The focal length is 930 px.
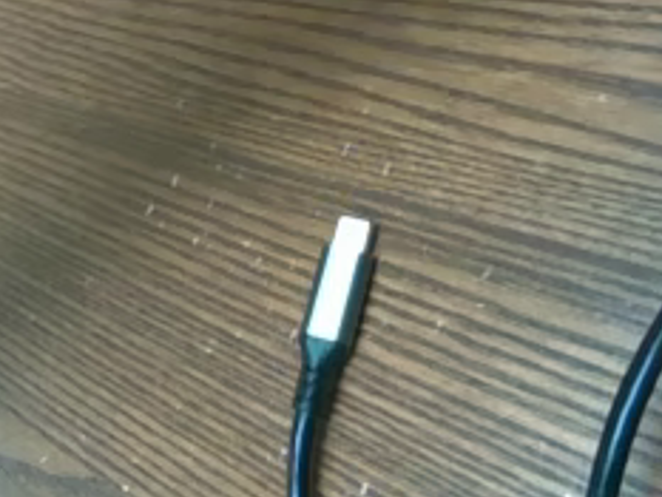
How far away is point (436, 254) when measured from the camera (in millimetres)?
199

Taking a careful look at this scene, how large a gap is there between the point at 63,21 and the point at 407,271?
160 millimetres

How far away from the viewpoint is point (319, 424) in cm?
20.3

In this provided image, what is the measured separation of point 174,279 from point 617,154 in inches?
4.48

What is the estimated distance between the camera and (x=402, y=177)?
0.682 feet

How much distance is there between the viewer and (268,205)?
22.7 cm

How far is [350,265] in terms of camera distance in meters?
0.205

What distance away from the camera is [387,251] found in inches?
8.09

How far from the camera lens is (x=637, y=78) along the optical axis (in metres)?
0.184

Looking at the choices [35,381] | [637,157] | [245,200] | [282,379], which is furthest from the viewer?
[35,381]

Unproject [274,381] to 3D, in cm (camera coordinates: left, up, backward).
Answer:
(1.3, -3.1, -21.3)

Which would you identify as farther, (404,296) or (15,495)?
(15,495)

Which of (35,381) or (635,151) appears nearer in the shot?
(635,151)

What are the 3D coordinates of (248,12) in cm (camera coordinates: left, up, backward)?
(2.3, 6.4, -24.8)

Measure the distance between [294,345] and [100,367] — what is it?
0.063 metres

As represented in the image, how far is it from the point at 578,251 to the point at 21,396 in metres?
0.163

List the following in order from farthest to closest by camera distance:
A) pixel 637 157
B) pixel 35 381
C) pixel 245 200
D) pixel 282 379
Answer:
pixel 35 381 → pixel 245 200 → pixel 282 379 → pixel 637 157

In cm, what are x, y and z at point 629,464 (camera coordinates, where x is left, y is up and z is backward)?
(-5.2, -3.8, -16.7)

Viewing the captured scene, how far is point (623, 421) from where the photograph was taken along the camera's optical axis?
165 millimetres

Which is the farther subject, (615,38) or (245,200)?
(245,200)

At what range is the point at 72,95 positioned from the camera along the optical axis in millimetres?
281

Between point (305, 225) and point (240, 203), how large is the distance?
0.071 feet
